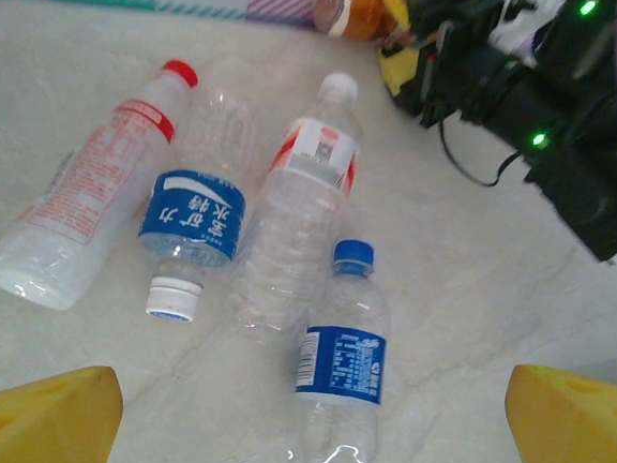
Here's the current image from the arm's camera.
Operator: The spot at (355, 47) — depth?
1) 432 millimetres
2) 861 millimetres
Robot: 1
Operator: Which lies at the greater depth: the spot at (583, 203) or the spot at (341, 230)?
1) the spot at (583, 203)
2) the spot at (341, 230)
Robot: 2
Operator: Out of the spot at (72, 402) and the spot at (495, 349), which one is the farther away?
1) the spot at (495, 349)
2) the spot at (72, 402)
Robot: 1
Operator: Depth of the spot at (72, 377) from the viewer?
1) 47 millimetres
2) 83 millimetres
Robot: 2
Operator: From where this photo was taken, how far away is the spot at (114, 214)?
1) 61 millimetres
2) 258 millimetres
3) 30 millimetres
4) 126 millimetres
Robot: 2
